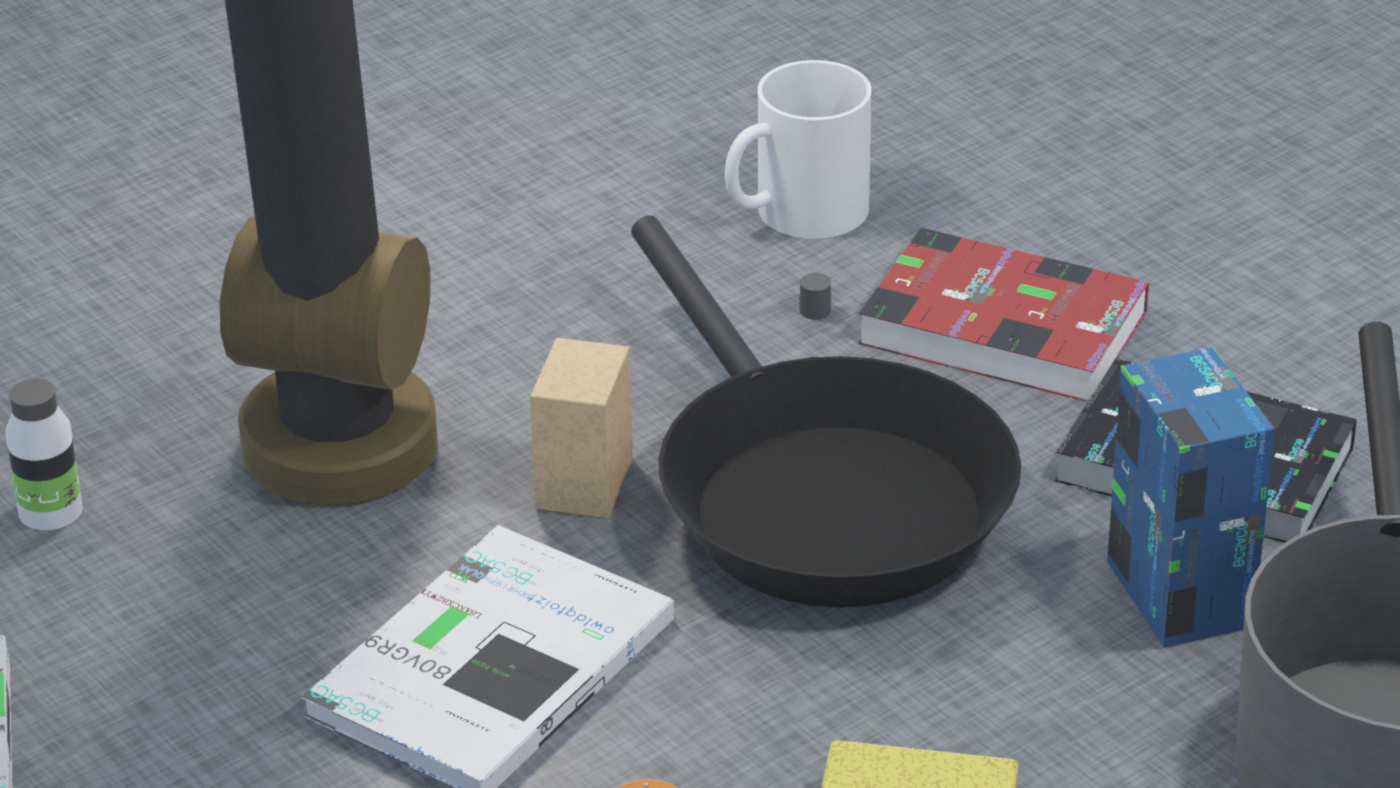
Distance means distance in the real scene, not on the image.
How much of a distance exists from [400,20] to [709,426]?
64.9 cm

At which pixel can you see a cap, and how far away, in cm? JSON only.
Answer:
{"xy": [815, 296], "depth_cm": 252.9}

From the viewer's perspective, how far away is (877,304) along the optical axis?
250.9cm

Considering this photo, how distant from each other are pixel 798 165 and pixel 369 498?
438 millimetres

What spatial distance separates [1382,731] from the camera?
201.3 cm

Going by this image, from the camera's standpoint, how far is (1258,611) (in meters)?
2.141

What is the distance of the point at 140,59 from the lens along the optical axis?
112.10 inches

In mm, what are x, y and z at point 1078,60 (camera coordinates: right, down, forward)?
(304, -267, 2828)

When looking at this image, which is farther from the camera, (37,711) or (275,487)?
(275,487)

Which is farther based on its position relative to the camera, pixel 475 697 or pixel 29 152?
pixel 29 152

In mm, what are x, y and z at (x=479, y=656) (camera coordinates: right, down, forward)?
(-139, 165, 2221)

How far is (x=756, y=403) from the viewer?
7.927ft

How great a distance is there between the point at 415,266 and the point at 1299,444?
60.5 cm

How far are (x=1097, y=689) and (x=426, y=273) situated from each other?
0.532m

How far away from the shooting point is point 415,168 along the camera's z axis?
271.1 centimetres

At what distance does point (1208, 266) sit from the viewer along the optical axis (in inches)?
101.97

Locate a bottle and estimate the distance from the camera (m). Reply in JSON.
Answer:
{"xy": [42, 457], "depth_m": 2.321}

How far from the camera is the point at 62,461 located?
7.648 ft

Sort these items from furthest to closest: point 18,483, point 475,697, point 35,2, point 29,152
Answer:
point 35,2
point 29,152
point 18,483
point 475,697
